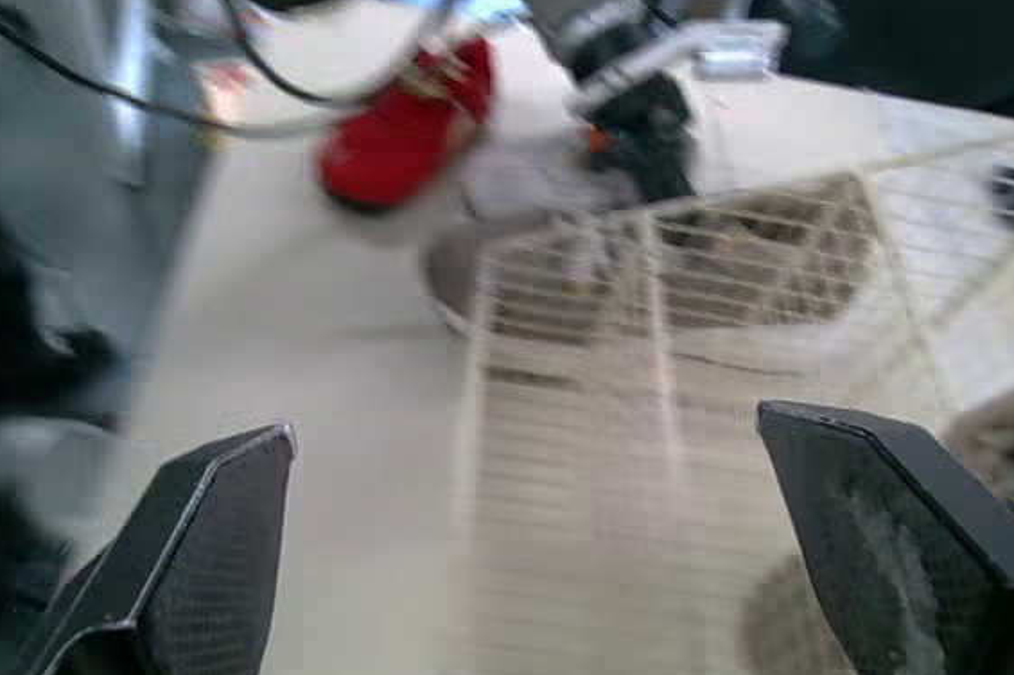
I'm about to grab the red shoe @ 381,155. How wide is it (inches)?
Something like 2.6 in.
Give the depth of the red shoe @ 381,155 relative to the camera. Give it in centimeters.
The camera is 45.1 cm from the red shoe @ 381,155.
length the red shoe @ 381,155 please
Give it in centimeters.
It's 13.9 cm long.
